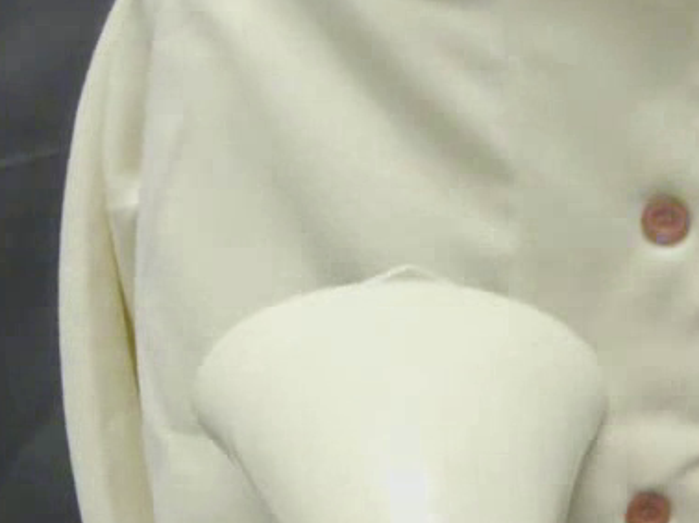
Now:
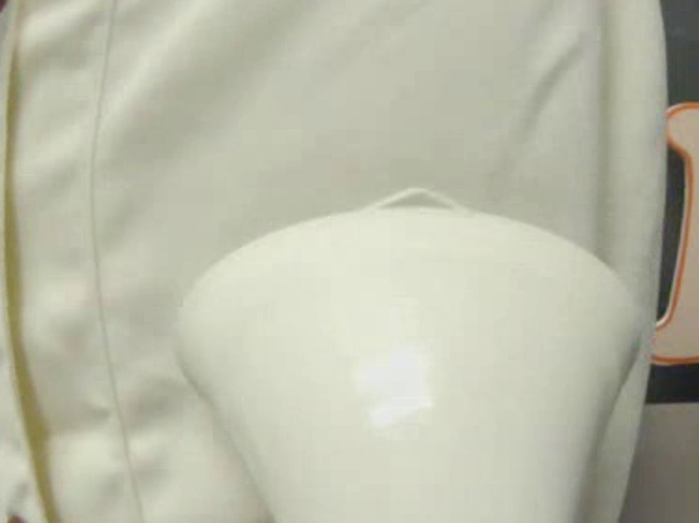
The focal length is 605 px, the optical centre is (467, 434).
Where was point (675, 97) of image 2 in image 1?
out of view
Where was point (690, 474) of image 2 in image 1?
out of view
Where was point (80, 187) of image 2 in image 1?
out of view
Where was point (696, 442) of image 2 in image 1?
out of view
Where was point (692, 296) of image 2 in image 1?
out of view
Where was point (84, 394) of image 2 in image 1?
out of view
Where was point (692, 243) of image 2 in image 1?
out of view
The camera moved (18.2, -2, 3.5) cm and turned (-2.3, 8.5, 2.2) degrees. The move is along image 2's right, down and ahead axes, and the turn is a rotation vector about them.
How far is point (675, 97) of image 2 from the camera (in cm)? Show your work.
Match in image 1: out of view, so can't triangulate
Depth by eye ≈ 48.2 cm
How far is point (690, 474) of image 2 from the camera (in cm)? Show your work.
Match in image 1: out of view, so can't triangulate
Depth by eye ≈ 36.7 cm
